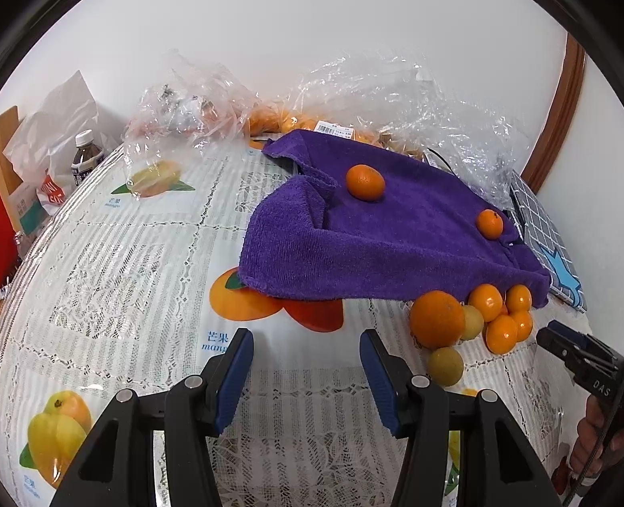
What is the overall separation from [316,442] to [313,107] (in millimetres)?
416

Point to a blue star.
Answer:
[564, 276]

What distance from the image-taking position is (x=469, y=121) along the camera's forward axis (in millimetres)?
315

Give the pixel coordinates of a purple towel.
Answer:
[391, 241]

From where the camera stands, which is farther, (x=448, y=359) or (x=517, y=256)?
(x=517, y=256)

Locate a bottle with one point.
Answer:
(85, 157)

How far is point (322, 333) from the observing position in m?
0.14

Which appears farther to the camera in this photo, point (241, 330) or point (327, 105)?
point (327, 105)

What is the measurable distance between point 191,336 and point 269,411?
56 mm

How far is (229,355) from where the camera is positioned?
9.0cm

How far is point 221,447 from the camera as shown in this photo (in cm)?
7.9

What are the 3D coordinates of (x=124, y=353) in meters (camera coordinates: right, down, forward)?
(-0.100, 0.051, 0.095)

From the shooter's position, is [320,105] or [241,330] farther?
[320,105]

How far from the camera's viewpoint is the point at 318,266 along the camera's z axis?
0.14 metres

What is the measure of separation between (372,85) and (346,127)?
0.368 feet

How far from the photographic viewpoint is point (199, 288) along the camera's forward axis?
136 mm

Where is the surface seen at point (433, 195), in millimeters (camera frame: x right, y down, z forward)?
(176, -87, 321)

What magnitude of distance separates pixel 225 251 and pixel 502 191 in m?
0.45

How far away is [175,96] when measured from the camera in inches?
9.09

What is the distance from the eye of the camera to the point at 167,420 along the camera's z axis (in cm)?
4.9
